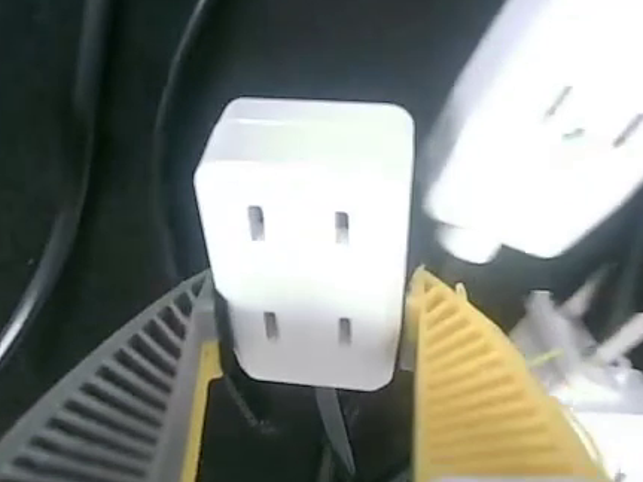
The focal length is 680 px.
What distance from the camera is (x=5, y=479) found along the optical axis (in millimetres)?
81

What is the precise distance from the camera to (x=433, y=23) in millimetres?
111

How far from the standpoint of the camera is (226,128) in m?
0.10

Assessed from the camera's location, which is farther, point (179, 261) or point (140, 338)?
point (179, 261)

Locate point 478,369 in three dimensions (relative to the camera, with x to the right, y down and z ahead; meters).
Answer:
(0.024, 0.019, 0.104)

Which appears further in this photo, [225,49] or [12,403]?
[12,403]

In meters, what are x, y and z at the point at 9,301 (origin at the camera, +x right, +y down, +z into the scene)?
(-0.073, 0.014, 0.160)

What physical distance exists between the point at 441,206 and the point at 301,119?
0.085ft

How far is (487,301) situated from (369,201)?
5.7 centimetres

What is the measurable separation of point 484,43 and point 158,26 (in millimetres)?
56

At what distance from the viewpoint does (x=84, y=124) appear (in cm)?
12.8

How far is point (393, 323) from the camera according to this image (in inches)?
4.67

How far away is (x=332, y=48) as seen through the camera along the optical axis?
116 millimetres

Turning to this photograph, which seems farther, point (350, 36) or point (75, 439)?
point (350, 36)

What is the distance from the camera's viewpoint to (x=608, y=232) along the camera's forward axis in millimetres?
130

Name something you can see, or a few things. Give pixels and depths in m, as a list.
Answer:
- loose white two-prong plug (621, 421): 0.132 m

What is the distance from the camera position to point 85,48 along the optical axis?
118 millimetres

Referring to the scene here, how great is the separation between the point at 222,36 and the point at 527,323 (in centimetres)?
8.2
